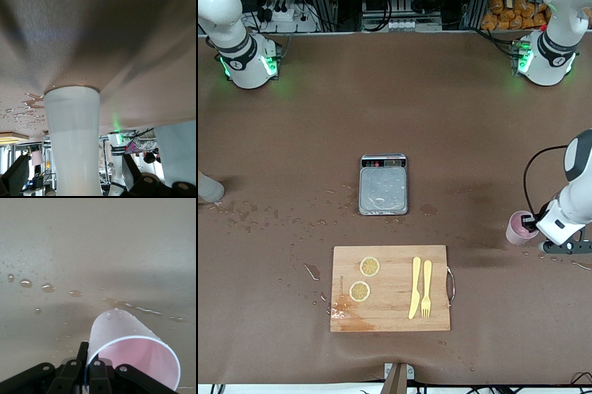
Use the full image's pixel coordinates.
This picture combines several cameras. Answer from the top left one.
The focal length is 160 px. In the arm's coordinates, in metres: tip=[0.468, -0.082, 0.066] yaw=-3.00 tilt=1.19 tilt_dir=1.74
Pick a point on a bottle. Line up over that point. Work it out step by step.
Bottle: pixel (73, 139)
Where the gripper would land: (75, 156)
Error right in the image ≈ -0.001 m
Error up in the image ≈ 0.005 m
Image right, in the arm's axes = (cos(yaw), sin(yaw)) = (cos(-3.00), sin(-3.00)) = (-0.990, -0.141)
Image up, in the arm's axes = (-sin(yaw), cos(yaw)) = (0.141, -0.990)
Move = error right × image right + error up × image up = -0.001 × (-0.990, -0.141) + 0.005 × (0.141, -0.990) = (0.002, -0.005) m
Target = tip + move = (0.468, -0.082) + (0.002, -0.005) = (0.470, -0.087) m
Distance to move = √(0.002² + (-0.005)²) = 0.005 m
Lined up to begin with (within 0.02 m)? 0.005 < 0.02, so yes
